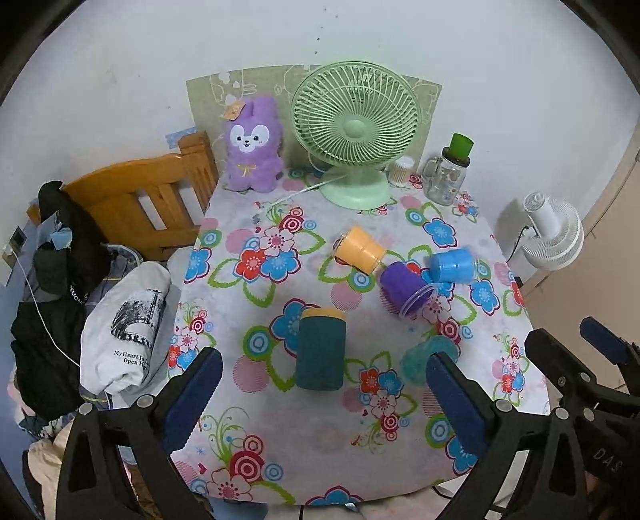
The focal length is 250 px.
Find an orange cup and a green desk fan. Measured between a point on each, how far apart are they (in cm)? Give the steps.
Orange cup: pixel (360, 251), depth: about 40.0 cm
Green desk fan: pixel (354, 119), depth: about 31.5 cm
Difference in the image plane: about 19.6 cm
Depth difference = 40.0 - 31.5 = 8.5 cm
Distance = sqrt(difference in the image plane^2 + depth difference^2) = sqrt(19.6^2 + 8.5^2) = 21.4 cm
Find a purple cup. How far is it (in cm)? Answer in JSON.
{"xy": [405, 288], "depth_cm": 35.8}
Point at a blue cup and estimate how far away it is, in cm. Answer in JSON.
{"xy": [455, 265], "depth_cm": 39.2}
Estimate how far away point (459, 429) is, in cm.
6.8
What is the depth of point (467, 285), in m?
0.434
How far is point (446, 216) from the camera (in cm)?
54.0
